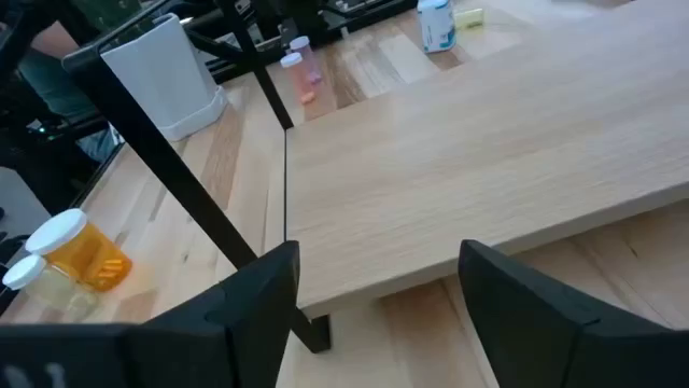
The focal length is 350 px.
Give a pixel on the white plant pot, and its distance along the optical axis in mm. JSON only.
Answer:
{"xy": [162, 70], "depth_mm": 467}

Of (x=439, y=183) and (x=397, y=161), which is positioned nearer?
(x=439, y=183)

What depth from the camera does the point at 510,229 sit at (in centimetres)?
17.2

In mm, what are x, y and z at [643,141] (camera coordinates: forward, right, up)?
(186, 158, 29)

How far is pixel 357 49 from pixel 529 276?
1.822 feet

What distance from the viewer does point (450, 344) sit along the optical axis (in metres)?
0.185

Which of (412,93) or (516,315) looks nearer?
(516,315)

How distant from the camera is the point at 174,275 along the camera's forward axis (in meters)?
0.299

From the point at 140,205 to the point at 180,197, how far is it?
0.342 meters

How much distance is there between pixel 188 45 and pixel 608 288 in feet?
1.792

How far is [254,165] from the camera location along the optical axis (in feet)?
1.296

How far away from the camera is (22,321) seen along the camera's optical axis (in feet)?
1.047

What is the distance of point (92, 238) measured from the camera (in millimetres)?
302

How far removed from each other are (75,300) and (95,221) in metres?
0.154

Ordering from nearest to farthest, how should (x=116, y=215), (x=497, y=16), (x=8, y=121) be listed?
(x=116, y=215), (x=497, y=16), (x=8, y=121)

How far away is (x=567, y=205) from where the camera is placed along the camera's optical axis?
0.172 m

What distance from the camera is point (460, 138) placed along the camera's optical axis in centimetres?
23.8

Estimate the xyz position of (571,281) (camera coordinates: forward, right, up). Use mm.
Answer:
(186, 119, -46)
